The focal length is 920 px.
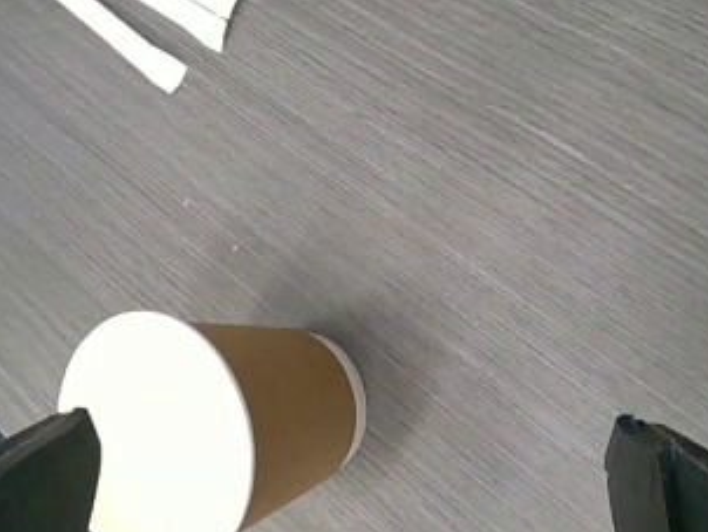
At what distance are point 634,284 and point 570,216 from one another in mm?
32

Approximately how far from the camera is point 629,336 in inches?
12.18

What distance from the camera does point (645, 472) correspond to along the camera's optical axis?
136 mm

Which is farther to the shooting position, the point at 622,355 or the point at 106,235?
the point at 106,235

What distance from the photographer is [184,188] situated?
0.417 m

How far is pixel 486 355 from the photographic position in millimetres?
338

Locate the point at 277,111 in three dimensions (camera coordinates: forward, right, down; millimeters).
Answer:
(388, -31, -64)

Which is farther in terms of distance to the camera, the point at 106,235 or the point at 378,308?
the point at 106,235

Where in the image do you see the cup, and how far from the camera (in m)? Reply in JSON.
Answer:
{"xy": [284, 408], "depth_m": 0.305}

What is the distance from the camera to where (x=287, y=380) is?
0.312 meters

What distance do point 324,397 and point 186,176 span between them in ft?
0.447

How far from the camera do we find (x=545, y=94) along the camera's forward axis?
325mm

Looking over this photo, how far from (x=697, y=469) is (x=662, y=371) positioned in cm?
19.8

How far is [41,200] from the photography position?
18.50 inches

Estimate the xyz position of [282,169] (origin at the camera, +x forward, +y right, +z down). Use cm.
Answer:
(38.7, -3.0, -3.9)

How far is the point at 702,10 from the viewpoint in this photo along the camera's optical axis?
0.296m

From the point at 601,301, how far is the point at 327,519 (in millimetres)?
149
